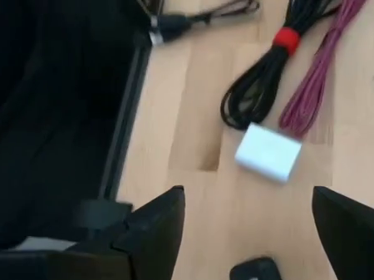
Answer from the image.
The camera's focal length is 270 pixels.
Q1. Does a 90 mm opening suffice to grasp the tiny white block located at (268, 153) across its width? Return a boolean.
A1. true

Q2. Camera-wise, the tiny black cube located at (255, 278) or the tiny white block located at (268, 153), which is closer?
A2. the tiny black cube

